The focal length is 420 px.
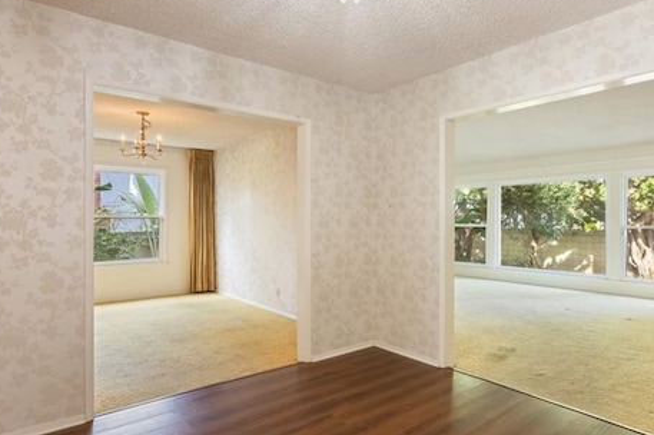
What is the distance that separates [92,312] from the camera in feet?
8.82

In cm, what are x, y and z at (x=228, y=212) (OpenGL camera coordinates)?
(-159, 8, -696)

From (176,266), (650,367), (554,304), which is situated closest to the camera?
(650,367)

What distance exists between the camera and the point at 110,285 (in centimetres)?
649

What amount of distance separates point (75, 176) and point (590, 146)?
7169mm

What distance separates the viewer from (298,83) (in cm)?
359

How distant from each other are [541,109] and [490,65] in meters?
2.00

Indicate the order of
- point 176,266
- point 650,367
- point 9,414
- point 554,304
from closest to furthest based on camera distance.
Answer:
point 9,414
point 650,367
point 554,304
point 176,266

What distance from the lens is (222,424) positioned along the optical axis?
2563mm

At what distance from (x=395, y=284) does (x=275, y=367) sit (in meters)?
1.27

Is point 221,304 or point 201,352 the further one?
point 221,304

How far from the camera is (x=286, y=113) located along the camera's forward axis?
3521 mm

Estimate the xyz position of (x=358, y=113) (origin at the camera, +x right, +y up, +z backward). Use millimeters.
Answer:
(312, 991, -3949)

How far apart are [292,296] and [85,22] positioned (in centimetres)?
358

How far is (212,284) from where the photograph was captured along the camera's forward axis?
7.28 meters

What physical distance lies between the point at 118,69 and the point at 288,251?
3.12 metres

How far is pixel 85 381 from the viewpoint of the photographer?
2637 mm

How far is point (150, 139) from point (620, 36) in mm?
5840

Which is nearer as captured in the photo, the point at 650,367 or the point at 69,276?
the point at 69,276

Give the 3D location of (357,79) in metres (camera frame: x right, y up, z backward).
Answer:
(0.27, 1.20, -3.61)

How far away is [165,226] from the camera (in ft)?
23.2

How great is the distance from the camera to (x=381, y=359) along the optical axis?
3622 millimetres

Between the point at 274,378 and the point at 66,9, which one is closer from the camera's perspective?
the point at 66,9
